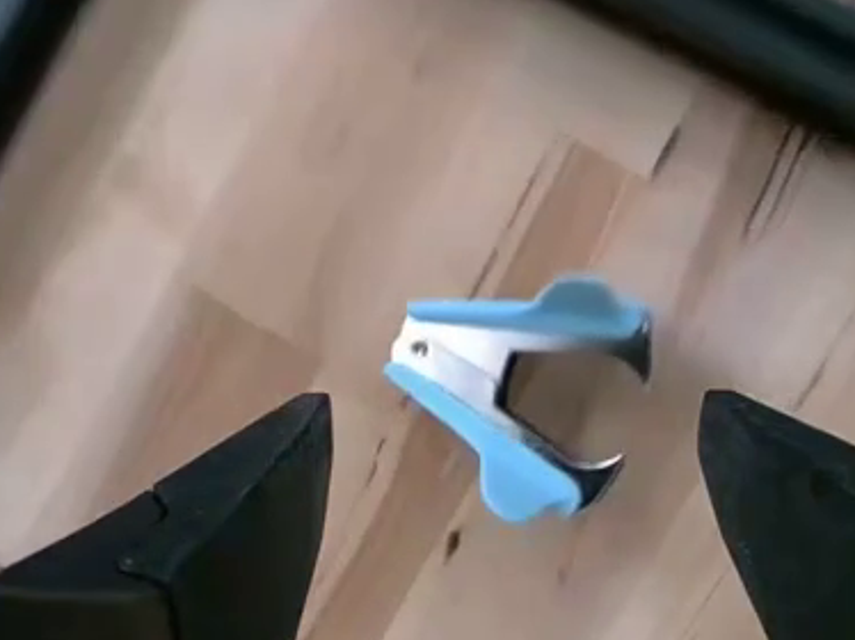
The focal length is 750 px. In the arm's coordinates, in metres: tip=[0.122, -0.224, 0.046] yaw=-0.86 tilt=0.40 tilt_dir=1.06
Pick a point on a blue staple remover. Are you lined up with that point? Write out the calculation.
Blue staple remover: at (517, 426)
Where the gripper would land: (545, 377)
Gap right in the picture ≈ -0.004 m
Gap up in the picture ≈ -0.008 m
Picture right, in the arm's axes = (cos(yaw), sin(yaw)) = (cos(-0.86), sin(-0.86)) = (0.652, -0.758)
Picture up, in the arm's axes = (-sin(yaw), cos(yaw)) = (0.758, 0.652)
Move = gap right * picture right + gap up * picture up = -0.004 * (0.652, -0.758) + (-0.008) * (0.758, 0.652) = (-0.009, -0.002) m
New position = tip + move = (0.122, -0.224) + (-0.009, -0.002) = (0.113, -0.226) m
Length of the move = sqrt((-0.009)^2 + (-0.002)^2) = 0.009 m
Lined up (within 0.02 m)? 0.009 < 0.02, so yes
